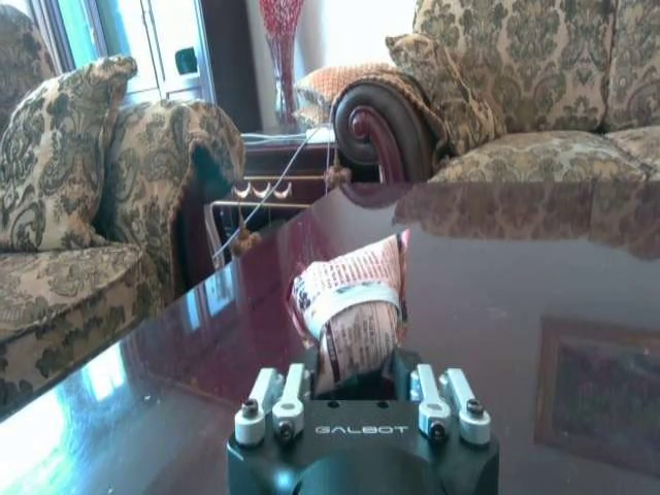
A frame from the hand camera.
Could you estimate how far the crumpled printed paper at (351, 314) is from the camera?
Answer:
about 18.8 cm
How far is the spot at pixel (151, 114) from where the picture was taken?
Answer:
about 81.4 cm
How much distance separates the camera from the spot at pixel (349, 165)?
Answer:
about 117.0 cm
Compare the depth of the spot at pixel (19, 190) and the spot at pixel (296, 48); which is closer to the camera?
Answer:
the spot at pixel (19, 190)
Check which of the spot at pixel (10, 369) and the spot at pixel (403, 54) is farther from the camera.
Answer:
the spot at pixel (403, 54)
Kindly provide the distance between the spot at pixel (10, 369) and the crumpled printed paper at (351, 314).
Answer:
about 60.2 cm
